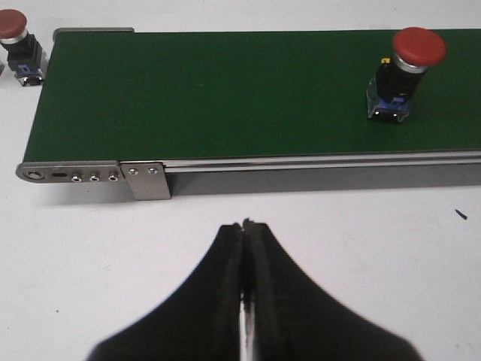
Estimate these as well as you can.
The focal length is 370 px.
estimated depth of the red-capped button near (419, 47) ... 283 mm
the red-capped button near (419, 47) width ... 38 mm
